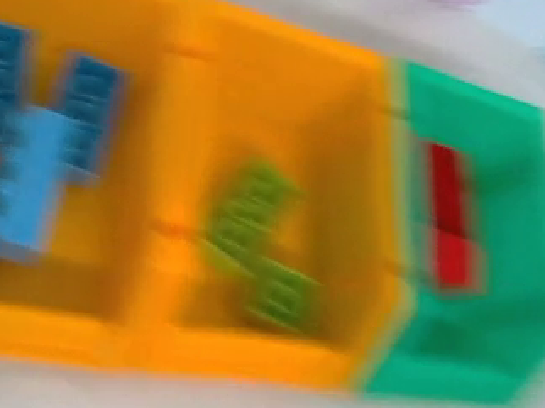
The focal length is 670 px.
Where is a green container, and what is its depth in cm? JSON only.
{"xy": [471, 346], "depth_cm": 42.7}
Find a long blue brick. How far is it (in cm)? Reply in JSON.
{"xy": [90, 87], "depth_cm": 34.8}
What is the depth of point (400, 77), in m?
0.366
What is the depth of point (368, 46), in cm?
47.2
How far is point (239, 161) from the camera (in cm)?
39.6
